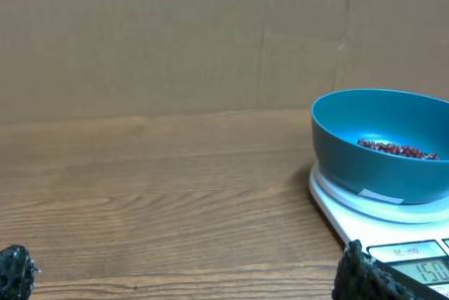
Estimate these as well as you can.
Would the blue bowl at 406,119 remain out ahead of the end effector after it moves 20 centimetres forward? Return a boolean.
true

For the tool to point directly at the display at 428,271, does it move up or down in the camera picture? Reply in plain English.
The gripper, to aim squarely at the display at 428,271, must move in the image down.

How far ahead of your fingertips is the display at 428,271, counting only the way the gripper faces? Reply in plain English.
The gripper's remaining advance to be level with the display at 428,271 is 12.5 centimetres.

The white scale at 437,239, left of the hand or right of it? Reply in plain English.
To bring the tool in line with the white scale at 437,239, nudge it right.

